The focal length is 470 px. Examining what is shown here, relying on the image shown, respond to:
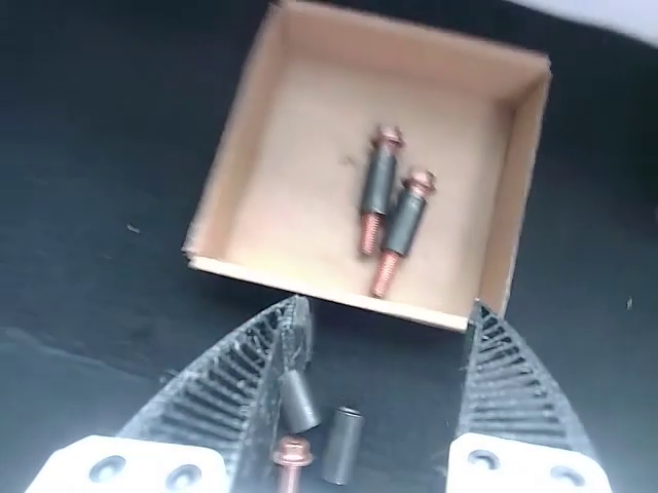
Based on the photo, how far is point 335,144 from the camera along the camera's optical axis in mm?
289

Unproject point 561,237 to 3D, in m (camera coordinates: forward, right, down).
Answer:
(0.280, 0.141, -0.001)

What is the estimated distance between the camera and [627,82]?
30.0 centimetres

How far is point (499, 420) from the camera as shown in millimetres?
85

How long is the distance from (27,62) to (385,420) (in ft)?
1.044

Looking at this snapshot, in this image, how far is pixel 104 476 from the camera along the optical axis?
0.241 feet

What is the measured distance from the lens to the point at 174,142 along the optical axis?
29.3cm

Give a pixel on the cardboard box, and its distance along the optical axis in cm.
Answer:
(298, 175), 28.5 cm

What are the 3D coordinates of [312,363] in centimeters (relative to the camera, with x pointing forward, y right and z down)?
(26.7, -0.8, 7.1)

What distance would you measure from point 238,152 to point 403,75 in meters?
0.120

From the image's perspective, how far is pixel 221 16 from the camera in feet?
1.013

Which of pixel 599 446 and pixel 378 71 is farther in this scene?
pixel 378 71

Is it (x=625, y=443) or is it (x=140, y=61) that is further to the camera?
(x=140, y=61)

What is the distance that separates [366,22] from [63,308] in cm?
24.1

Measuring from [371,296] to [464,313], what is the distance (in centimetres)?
5.3

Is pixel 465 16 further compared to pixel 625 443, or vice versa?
pixel 465 16

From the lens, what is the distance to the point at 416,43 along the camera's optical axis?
0.267m

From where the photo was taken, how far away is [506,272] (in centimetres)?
24.1
